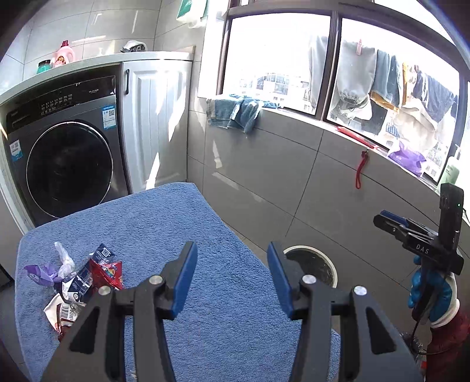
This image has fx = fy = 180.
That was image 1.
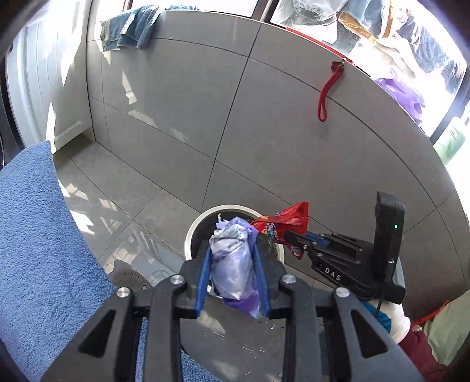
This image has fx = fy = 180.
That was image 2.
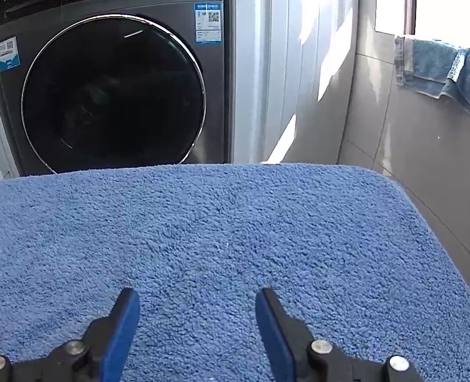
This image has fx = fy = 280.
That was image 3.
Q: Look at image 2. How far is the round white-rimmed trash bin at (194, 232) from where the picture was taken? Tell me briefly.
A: Roughly 41.6 cm from the viewpoint.
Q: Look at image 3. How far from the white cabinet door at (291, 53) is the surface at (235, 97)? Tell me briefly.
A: 21.5 cm
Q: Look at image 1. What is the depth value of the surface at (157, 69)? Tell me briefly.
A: Maybe 68.2 cm.
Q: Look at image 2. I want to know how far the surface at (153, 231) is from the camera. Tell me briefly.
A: 64.9 cm from the camera.
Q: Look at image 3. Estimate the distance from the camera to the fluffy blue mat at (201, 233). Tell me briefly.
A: 21.1 cm or so.
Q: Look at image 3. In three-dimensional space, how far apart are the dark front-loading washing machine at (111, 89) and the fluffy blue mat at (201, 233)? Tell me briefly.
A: Approximately 53.7 cm.
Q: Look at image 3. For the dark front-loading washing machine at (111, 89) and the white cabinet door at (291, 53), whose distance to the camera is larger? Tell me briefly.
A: That's the white cabinet door.
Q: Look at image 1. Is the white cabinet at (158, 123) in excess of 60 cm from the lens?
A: yes
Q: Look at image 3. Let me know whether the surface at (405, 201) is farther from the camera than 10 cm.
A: yes
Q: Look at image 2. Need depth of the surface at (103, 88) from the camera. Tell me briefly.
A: Around 50.1 cm.
